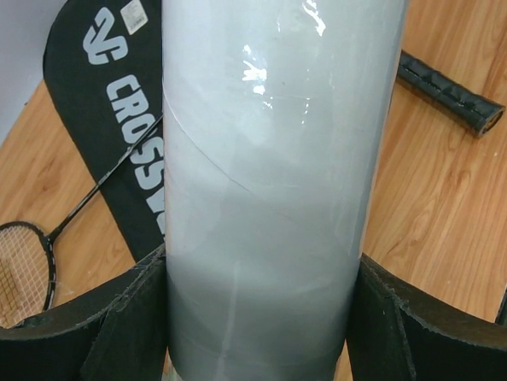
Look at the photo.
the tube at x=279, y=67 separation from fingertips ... 86 mm
